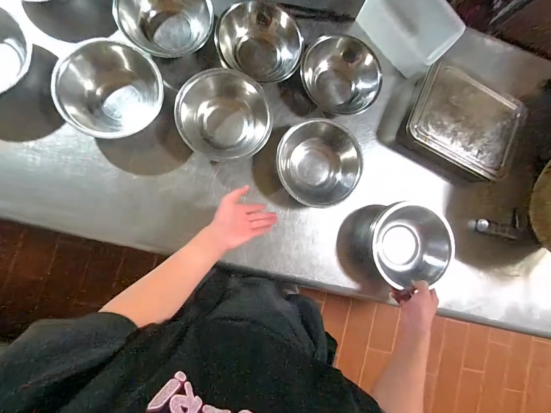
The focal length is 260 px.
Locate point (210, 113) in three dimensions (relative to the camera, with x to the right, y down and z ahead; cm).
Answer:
(-14.3, -20.4, 57.6)

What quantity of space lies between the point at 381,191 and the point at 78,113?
73.0cm

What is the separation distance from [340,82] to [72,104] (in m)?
0.600

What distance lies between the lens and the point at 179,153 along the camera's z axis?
1.987ft

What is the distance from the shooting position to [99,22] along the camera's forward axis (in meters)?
0.633

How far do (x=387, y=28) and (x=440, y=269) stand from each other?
2.038 feet

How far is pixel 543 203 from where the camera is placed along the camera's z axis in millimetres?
751

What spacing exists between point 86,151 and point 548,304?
3.932 feet

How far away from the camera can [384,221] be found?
22.61 inches

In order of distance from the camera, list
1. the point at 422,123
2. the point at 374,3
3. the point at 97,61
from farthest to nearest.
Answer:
the point at 374,3 → the point at 422,123 → the point at 97,61

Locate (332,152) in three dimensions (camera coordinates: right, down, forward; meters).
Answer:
(0.133, -0.127, 0.610)

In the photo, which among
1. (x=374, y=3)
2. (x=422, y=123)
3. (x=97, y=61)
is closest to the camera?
(x=97, y=61)

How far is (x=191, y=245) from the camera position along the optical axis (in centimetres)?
43.5

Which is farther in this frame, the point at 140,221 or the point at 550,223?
the point at 550,223

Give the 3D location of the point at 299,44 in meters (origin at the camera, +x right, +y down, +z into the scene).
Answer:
(0.054, -0.364, 0.588)

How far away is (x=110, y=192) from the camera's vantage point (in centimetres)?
54.7

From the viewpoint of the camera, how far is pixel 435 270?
584 mm

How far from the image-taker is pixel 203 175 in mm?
583

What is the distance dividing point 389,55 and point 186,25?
518 mm

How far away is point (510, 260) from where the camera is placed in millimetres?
694

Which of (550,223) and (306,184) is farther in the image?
(550,223)

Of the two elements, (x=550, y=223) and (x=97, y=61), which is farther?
(x=550, y=223)

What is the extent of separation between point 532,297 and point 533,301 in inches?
0.44
